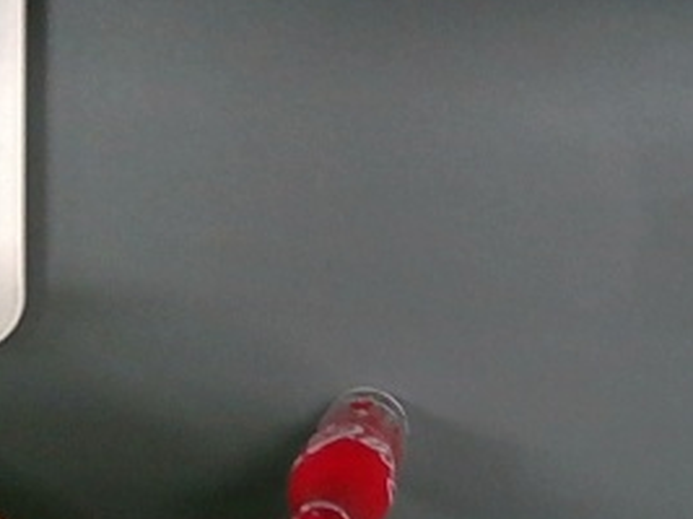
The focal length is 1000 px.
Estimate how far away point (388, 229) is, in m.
0.607
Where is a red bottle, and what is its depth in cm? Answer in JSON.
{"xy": [343, 476], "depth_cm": 47.8}
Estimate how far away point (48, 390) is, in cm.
62.0
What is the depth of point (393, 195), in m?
0.606
